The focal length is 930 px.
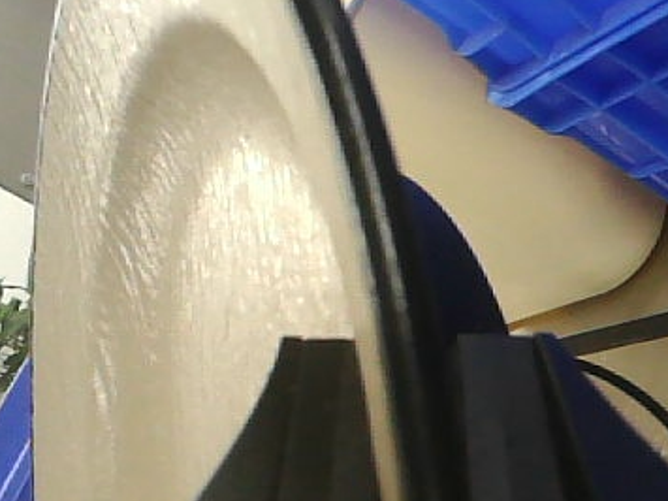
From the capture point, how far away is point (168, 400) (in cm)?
22.6

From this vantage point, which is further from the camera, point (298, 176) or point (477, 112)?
point (477, 112)

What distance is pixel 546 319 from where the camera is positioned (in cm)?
58.5

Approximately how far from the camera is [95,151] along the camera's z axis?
229 millimetres

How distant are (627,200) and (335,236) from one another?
432 mm

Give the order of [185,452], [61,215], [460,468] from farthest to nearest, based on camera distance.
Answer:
[61,215]
[185,452]
[460,468]

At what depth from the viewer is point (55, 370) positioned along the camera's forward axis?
256mm

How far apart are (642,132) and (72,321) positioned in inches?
9.51

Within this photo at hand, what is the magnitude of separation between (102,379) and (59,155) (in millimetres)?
57

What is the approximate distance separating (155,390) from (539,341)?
0.456 ft

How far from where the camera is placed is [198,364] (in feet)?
0.701

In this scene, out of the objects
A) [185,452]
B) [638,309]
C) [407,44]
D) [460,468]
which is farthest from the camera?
[638,309]

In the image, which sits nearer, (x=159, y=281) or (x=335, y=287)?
(x=335, y=287)

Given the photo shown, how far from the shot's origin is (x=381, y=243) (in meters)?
0.092

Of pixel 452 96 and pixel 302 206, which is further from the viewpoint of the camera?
pixel 452 96

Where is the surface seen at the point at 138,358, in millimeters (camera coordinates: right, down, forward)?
(-47, 26, 235)

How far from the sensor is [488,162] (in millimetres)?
484

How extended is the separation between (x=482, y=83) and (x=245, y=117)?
30.1cm

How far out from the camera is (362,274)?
0.309 feet

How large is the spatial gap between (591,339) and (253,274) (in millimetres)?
384

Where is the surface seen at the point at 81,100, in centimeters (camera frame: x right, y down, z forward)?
(-6.0, -3.6, 22.8)

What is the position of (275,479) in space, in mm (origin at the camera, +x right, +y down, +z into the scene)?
(-5, 21, 91)

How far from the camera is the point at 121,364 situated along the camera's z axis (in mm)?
239
